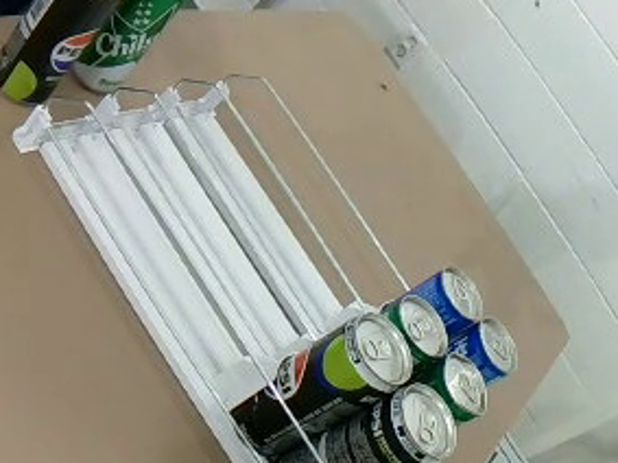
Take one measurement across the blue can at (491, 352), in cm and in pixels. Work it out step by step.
Real span ≈ 4.7 cm
Opposite edges: (469, 330), (509, 370)
Span in pixels = √((509 − 469)² + (370 − 330)²) = 57 px
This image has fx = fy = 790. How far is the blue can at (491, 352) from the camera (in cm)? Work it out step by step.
Depth = focal length × real span / span in pixels = 790 × 4.7 / 57 = 65.1 cm
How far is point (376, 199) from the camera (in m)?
0.910
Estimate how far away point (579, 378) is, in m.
2.158
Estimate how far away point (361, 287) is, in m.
0.804
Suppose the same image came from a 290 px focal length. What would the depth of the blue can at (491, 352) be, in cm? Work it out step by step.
Depth = focal length × real span / span in pixels = 290 × 4.7 / 57 = 23.9 cm
